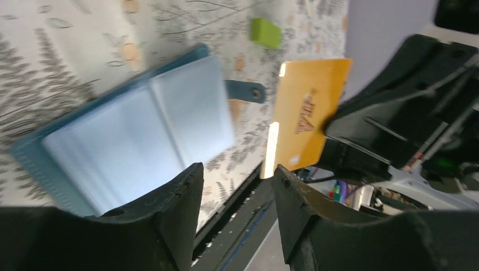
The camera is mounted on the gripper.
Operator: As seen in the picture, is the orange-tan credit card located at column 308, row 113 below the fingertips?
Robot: No.
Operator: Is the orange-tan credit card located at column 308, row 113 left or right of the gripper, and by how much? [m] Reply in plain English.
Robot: Measured sideways from the fingers, the position of the orange-tan credit card located at column 308, row 113 is 0.05 metres to the right.
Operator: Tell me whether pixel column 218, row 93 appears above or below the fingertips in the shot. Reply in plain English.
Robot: Pixel column 218, row 93 appears above the fingertips in the shot.
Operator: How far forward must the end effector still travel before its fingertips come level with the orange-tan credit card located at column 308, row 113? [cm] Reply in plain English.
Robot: Looking down the gripper's axis, the fingertips are behind the orange-tan credit card located at column 308, row 113 by 3 centimetres.
